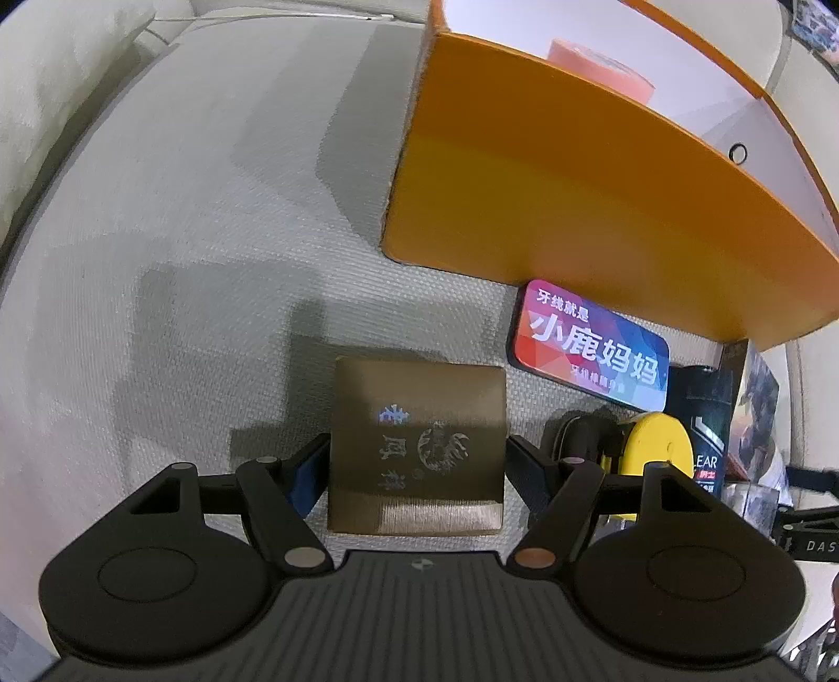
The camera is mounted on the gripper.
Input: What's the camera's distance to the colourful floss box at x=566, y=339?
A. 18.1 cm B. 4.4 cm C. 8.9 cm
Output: A
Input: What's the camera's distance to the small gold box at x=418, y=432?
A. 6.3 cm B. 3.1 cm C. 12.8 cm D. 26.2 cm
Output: C
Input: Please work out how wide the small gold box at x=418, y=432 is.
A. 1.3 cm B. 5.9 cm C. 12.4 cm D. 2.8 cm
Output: B
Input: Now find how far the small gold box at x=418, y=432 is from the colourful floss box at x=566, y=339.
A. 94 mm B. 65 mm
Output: A
